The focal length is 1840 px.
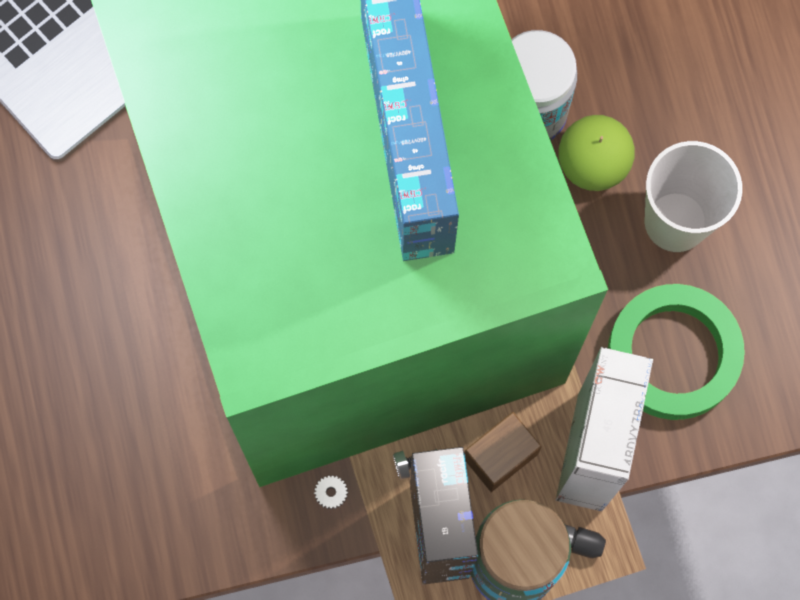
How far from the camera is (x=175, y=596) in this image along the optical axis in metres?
1.50

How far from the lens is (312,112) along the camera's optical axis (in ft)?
4.16

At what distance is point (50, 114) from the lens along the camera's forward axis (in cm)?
158.4

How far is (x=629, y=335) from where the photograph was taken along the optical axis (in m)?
1.53

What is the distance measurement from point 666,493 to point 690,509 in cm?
3.5

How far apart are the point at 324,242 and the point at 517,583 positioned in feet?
1.00

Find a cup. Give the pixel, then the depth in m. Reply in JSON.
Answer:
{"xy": [690, 195], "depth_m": 1.573}

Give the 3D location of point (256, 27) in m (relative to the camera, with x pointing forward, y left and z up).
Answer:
(1.283, 0.100, 0.190)

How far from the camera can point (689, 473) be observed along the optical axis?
4.992 ft

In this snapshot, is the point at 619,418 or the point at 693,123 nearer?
the point at 619,418

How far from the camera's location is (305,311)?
1233 mm

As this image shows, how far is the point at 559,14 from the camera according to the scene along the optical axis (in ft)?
5.32

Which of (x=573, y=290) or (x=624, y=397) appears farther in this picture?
(x=624, y=397)

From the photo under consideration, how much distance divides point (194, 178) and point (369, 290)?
0.14m

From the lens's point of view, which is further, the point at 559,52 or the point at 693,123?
the point at 693,123

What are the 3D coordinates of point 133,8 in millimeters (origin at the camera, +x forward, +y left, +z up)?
(1286, 186, 203)

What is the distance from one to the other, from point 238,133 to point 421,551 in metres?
0.36

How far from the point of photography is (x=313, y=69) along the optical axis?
127.5 centimetres
